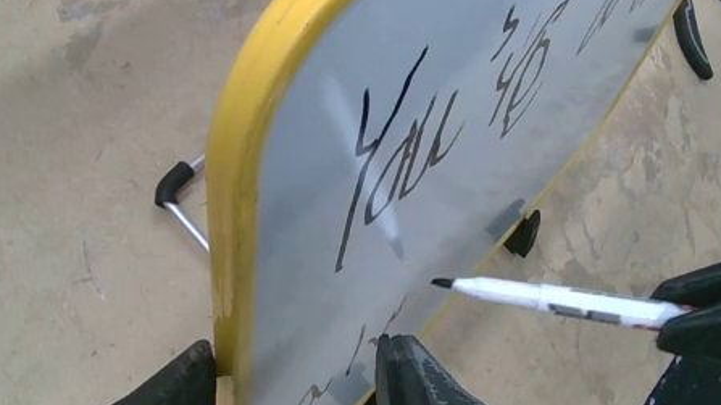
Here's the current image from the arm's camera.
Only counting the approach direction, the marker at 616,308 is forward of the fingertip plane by 0.05 metres.
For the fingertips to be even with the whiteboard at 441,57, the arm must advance 0.03 metres.
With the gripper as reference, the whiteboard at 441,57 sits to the right.
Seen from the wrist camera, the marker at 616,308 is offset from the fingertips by 0.10 metres right.
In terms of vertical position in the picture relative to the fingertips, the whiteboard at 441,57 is further up.
